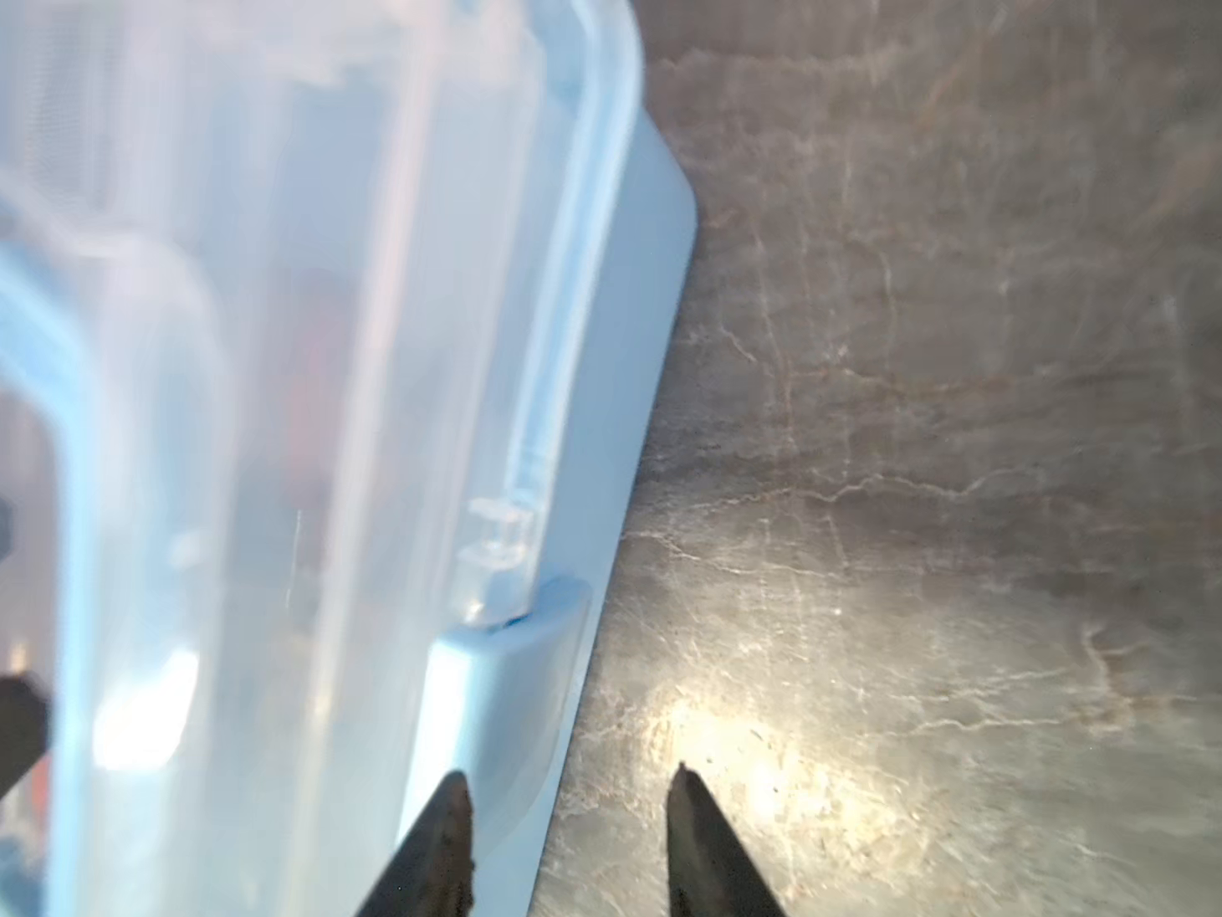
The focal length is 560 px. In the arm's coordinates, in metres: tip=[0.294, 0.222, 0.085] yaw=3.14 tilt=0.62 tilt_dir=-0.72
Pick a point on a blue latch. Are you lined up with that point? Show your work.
Blue latch: pixel (504, 687)
Going straight down, the gripper lands at: (694, 661)
Gap right in the picture ≈ -0.014 m
Gap up in the picture ≈ 0.017 m (measured parallel to the ground, though from here the point appears below the landing spot)
Picture right, in the arm's axes = (cos(yaw), sin(yaw)) = (cos(3.14), sin(3.14)) = (-1.000, 0.002)
Picture up, in the arm's axes = (-sin(yaw), cos(yaw)) = (-0.002, -1.000)
Move = gap right × picture right + gap up × picture up = -0.014 × (-1.000, 0.002) + 0.017 × (-0.002, -1.000) = (0.014, -0.017) m
Goal = tip + move = (0.294, 0.222) + (0.014, -0.017) = (0.308, 0.205) m
Length of the move = √(0.014² + (-0.017)²) = 0.022 m
Lined up (within 0.02 m)? 0.022 ≥ 0.02, so no
